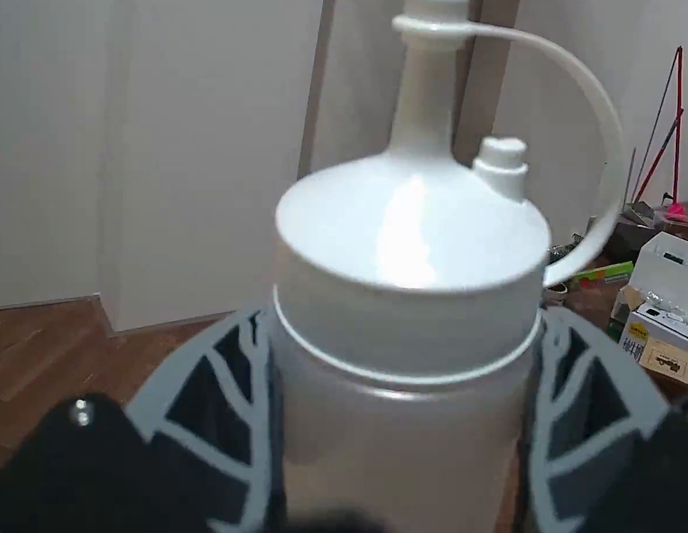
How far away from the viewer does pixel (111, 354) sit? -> 4.9 ft.
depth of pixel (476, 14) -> 6.5 ft.
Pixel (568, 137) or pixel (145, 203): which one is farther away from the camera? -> Pixel (568, 137).
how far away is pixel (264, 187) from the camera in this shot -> 5.3 ft.
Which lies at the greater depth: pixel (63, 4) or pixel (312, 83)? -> Pixel (312, 83).
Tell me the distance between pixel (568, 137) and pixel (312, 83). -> 4.0 ft.
